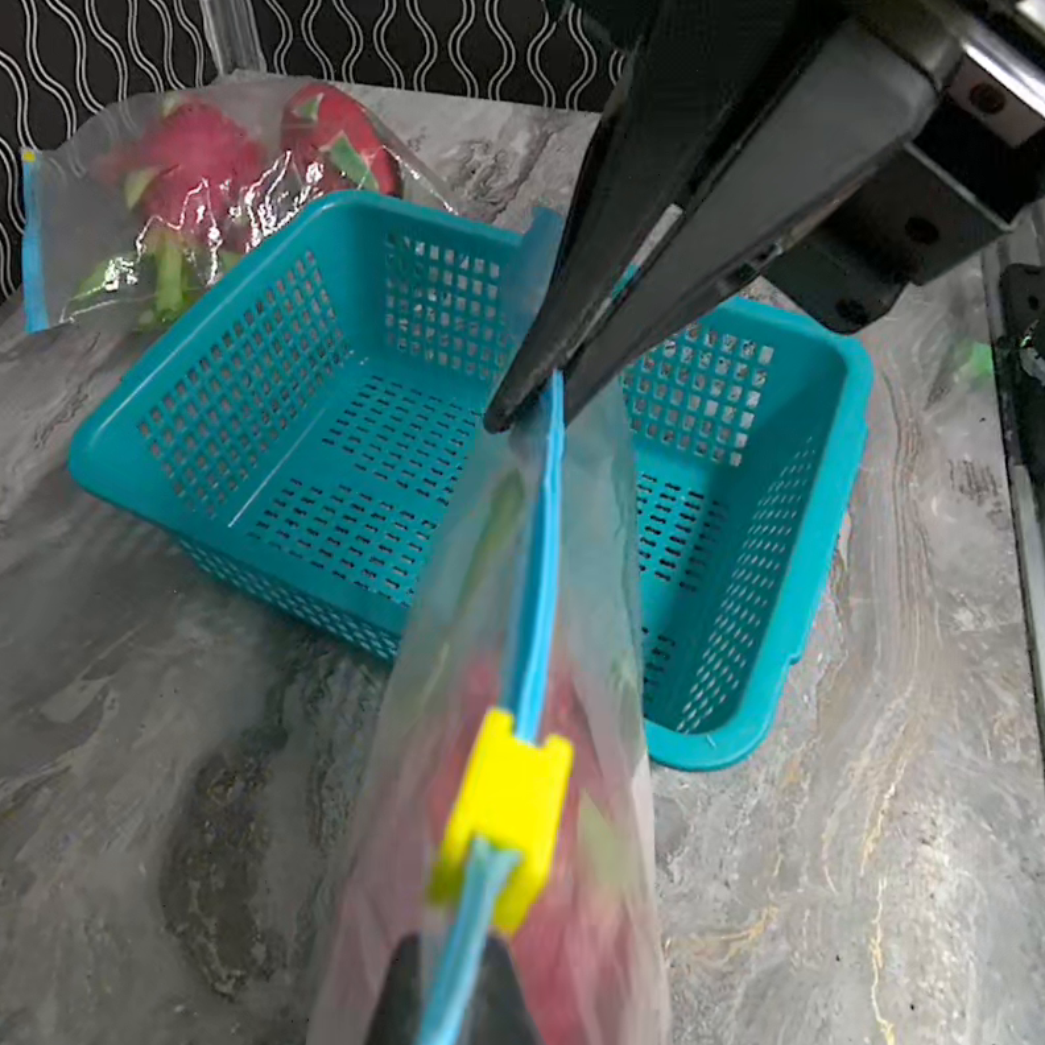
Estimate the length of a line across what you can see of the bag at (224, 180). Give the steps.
Actual span ~ 26.7 cm
Endpoints: (22, 264), (373, 119)
Apparent span = sqrt((373 - 22)**2 + (264 - 119)**2) = 380 px
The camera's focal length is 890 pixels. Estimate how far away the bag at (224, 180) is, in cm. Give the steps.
Depth = focal length * actual span / apparent span = 890 * 26.7 / 380 = 62.5 cm
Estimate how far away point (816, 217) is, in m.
0.144
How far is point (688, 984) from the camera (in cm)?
37.3
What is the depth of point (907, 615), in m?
0.480
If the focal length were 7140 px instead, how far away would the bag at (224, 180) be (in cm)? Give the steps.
Depth = focal length * actual span / apparent span = 7140 * 26.7 / 380 = 501.7 cm
